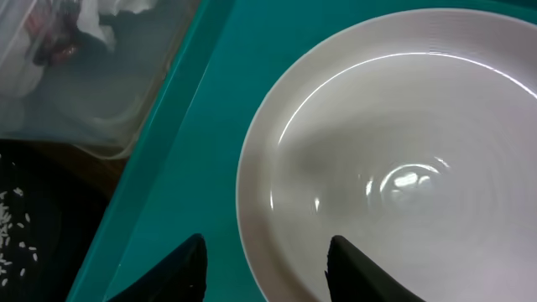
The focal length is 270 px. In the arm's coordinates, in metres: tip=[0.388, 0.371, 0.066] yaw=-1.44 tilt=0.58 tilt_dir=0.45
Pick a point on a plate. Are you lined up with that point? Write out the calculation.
Plate: at (388, 162)
Going straight down, the gripper lands at: (288, 223)
Offset right in the picture ≈ 0.055 m
Offset up in the picture ≈ 0.034 m
Picture right, in the arm's axes = (cos(yaw), sin(yaw)) = (cos(-1.44), sin(-1.44)) = (0.130, -0.991)
Picture up, in the arm's axes = (-sin(yaw), cos(yaw)) = (0.991, 0.130)
Move = offset right * picture right + offset up * picture up = 0.055 * (0.130, -0.991) + 0.034 * (0.991, 0.130) = (0.041, -0.050) m
Goal = tip + move = (0.388, 0.371) + (0.041, -0.050) = (0.429, 0.321) m
Length of the move = sqrt(0.041^2 + (-0.050)^2) = 0.065 m
Lined up (within 0.02 m)? 0.065 >= 0.02, so no
